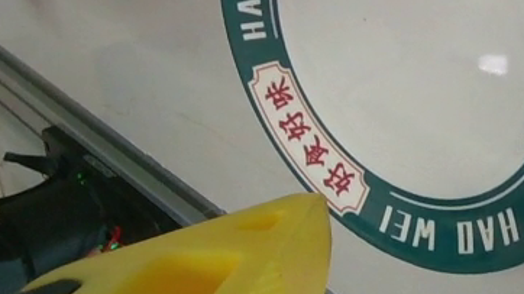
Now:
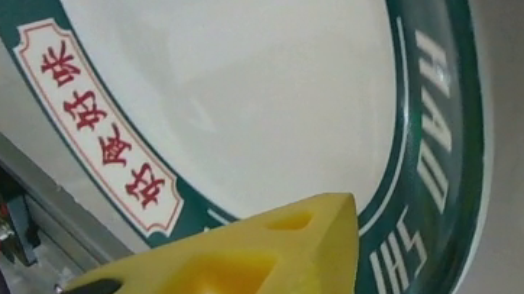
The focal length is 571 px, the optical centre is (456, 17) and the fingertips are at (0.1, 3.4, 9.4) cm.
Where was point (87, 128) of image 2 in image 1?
[295, 139]
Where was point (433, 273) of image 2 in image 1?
out of view
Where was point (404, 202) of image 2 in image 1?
out of view
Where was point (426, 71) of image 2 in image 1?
out of view
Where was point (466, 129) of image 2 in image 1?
out of view
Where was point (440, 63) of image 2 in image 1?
out of view
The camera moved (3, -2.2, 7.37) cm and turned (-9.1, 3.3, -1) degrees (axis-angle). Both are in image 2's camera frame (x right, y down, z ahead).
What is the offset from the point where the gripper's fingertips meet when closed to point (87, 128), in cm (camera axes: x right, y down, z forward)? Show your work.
Same point in image 1: (295, 139)
Lens distortion: small
With the camera's turn undone = (295, 139) rotated by (9.1, -3.3, 1) degrees = (261, 45)
Parallax in x = 261 - 87 = 174 px
Pixels from centre = 261 - 456 = -195 px
Depth = (focal length * move right - pixels from centre * move ahead) / parallax = (571 * 3 - (-195) * 7.37) / 174 = (1713 - (-1437.15)) / 174 = 3150.15 / 174 = 18.1 cm
Right of the camera = (x - centre x) * depth / focal length = (87 - 456) * 18.1 / 571 = -11.7 cm
Down from the camera = (y - centre y) * depth / focal length = (128 - 17) * 18.1 / 571 = 3.5 cm
Offset = (right, down, depth) - fingertips = (-11.7, 3.5, 18.1) - (0.1, 3.4, 9.4) = (-11.8, 0.1, 8.7) cm
Between the fingers? no
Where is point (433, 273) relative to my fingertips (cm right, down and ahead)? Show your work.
Same point in image 1: out of view, so can't triangulate
Depth ~ 9.9 cm
Right of the camera = (x - centre x) * depth / focal length = (433 - 456) * 9.9 / 571 = -0.4 cm
Down from the camera = (y - centre y) * depth / focal length = (273 - 17) * 9.9 / 571 = 4.4 cm
Offset = (right, down, depth) - fingertips = (-0.4, 4.4, 9.9) - (0.1, 3.4, 9.4) = (-0.5, 1.0, 0.5) cm
Between the fingers? maybe
